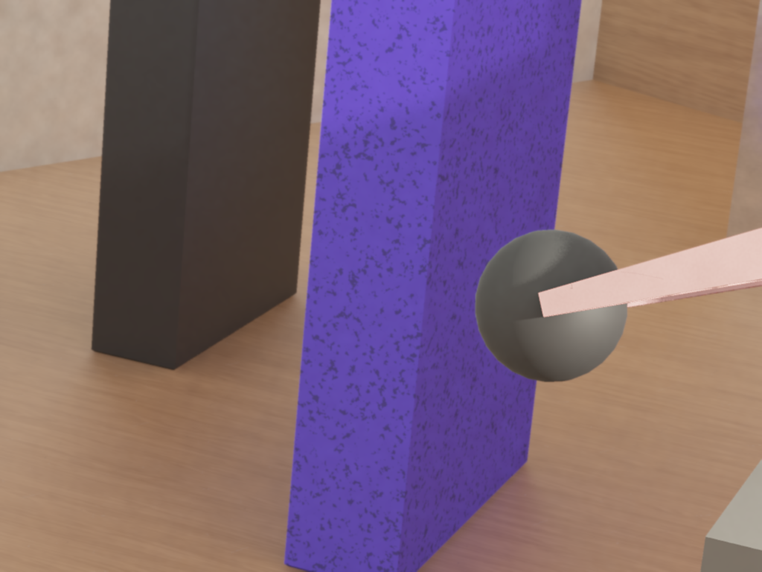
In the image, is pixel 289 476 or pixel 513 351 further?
pixel 289 476

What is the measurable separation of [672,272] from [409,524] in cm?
207.8

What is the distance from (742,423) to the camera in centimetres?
337.8

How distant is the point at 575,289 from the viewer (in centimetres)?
68.2

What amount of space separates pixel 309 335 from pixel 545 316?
6.561 feet

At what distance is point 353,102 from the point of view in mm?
2584

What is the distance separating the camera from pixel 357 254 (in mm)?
2631

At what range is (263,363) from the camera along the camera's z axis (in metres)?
3.434

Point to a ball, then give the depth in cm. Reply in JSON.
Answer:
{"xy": [522, 310], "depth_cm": 69.5}

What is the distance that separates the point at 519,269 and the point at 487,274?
0.53 inches

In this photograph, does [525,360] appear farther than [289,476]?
No

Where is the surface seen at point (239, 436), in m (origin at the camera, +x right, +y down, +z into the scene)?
(-0.192, 0.205, 3.158)

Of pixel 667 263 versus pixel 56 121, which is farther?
pixel 56 121

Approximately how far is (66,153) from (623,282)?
12.363 ft

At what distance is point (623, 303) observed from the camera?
685 millimetres

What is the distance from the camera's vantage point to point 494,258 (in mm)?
711

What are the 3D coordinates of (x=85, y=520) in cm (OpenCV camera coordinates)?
(-36.4, 28.9, 285.1)

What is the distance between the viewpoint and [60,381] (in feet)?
10.797
